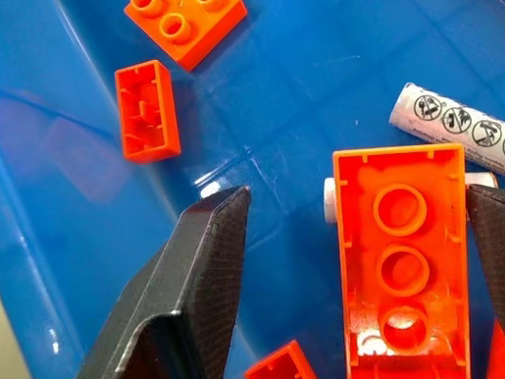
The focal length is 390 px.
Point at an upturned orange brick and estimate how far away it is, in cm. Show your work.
Pixel: (405, 259)
Edges: (340, 272), (467, 268)
Size in pixels = √((467 - 340)² + (272 - 268)²) = 127 px
Physical size ≈ 3.1 cm
Depth = focal length · physical size / size in pixels = 390 · 3.1 / 127 = 9.5 cm
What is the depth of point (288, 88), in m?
0.138
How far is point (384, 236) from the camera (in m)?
0.098
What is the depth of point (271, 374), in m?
0.099
